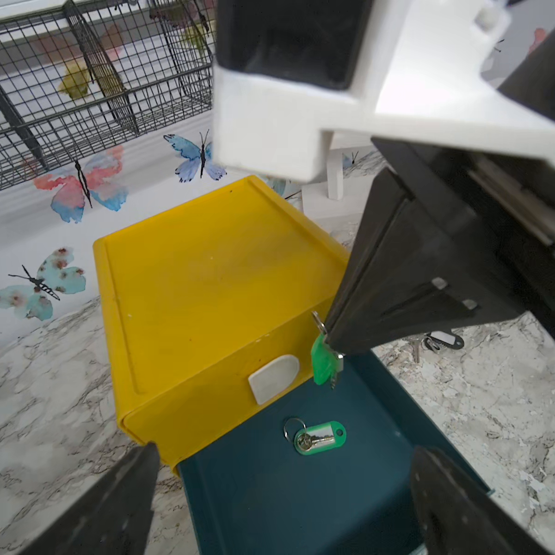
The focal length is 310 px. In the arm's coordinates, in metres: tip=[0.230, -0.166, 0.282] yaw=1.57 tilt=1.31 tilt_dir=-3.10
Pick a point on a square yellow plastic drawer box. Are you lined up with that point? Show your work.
Square yellow plastic drawer box: at (217, 276)
Where the gripper would land, going straight down: below the image
Gap right in the image ≈ -0.057 m
Gap up in the image ≈ 0.144 m
Image right, in the arm's axes = (cos(yaw), sin(yaw)) = (cos(1.57), sin(1.57)) = (0.001, 1.000)
Image up, in the arm's axes = (-sin(yaw), cos(yaw)) = (-1.000, 0.001)
Move = gap right × image right + gap up × image up = -0.057 × (0.001, 1.000) + 0.144 × (-1.000, 0.001) = (-0.144, -0.057) m
New position = tip + move = (0.230, -0.166) + (-0.144, -0.057) = (0.086, -0.223) m
Length of the move = √((-0.144)² + (-0.057)²) = 0.155 m
Lined up (within 0.02 m)? 0.155 ≥ 0.02, so no
